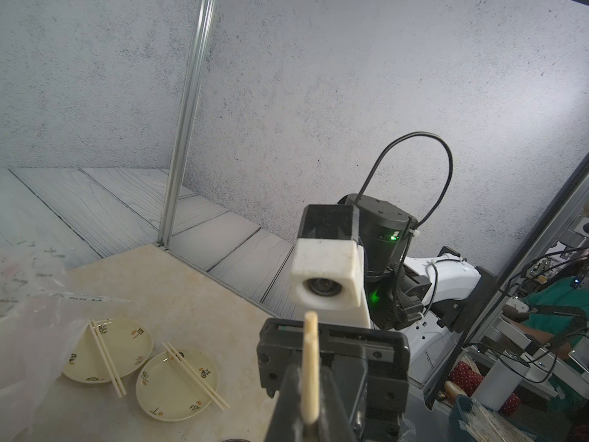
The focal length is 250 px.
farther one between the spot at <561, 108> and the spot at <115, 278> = The spot at <115, 278>.
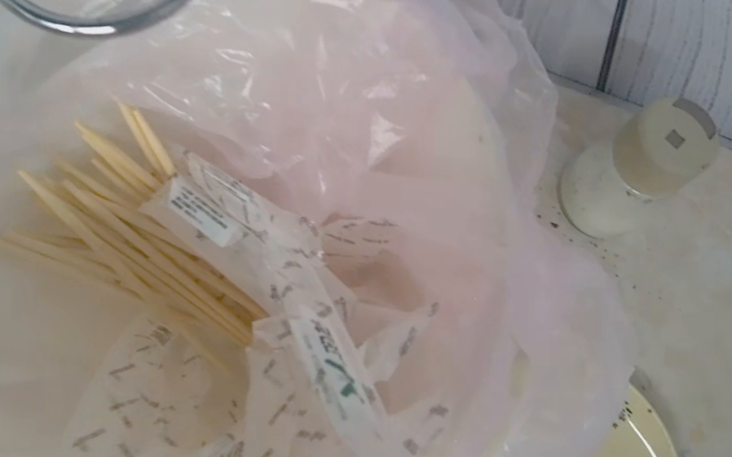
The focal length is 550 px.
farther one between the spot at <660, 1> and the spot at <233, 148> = The spot at <660, 1>.
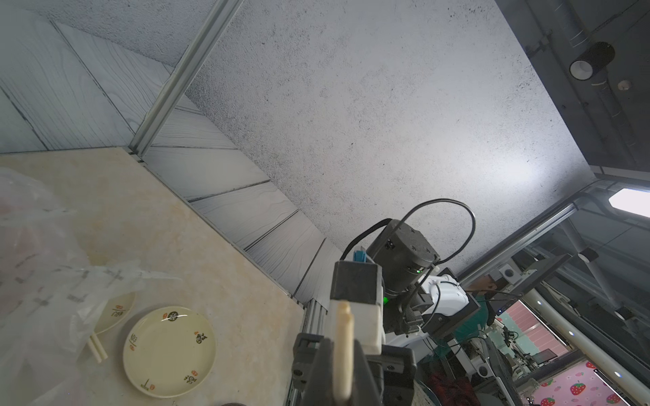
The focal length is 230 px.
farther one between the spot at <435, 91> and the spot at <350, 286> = The spot at <435, 91>.
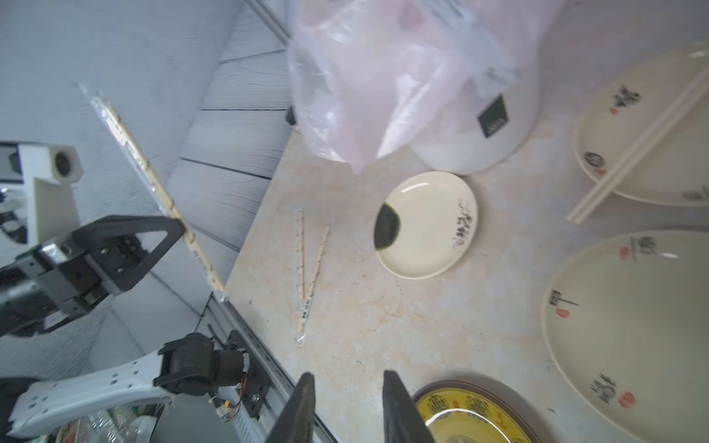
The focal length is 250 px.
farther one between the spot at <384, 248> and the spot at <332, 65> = The spot at <384, 248>.
